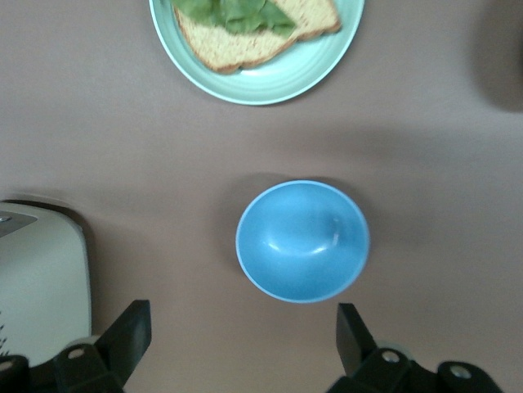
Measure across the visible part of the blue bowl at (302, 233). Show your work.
Real size ~ 13.6 cm
Edges: (236, 241), (368, 241)
Size in pixels = 368 - 236 = 132 px
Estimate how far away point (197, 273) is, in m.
0.40
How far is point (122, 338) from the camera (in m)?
0.12
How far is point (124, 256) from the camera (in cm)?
39.9
